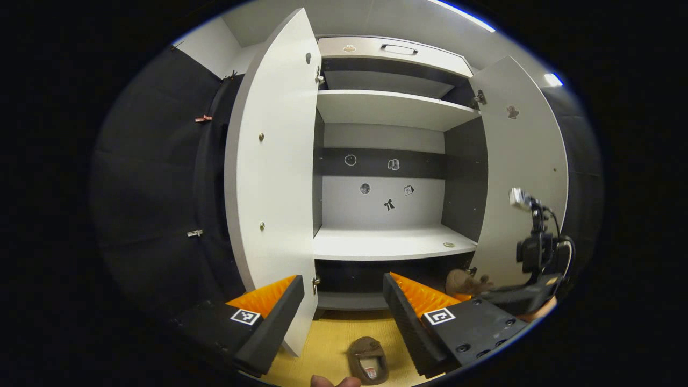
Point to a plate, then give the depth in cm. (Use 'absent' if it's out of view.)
absent
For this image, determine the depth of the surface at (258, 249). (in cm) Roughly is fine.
Roughly 15 centimeters.
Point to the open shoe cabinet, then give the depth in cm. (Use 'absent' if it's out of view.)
(395, 108), 43 centimeters
